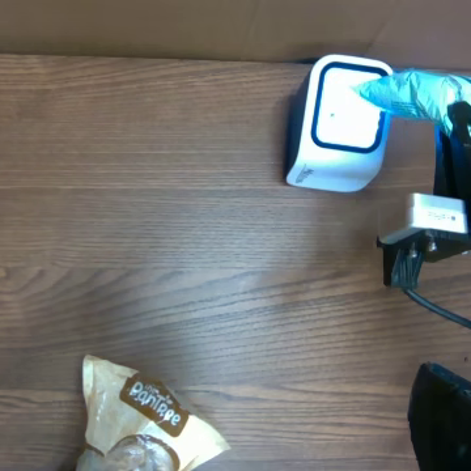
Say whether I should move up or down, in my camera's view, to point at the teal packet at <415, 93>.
up

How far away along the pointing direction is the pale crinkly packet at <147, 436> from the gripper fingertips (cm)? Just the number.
19

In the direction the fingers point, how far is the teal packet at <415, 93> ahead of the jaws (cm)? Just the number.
29

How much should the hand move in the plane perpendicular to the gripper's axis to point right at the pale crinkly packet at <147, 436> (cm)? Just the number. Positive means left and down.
+3, +26

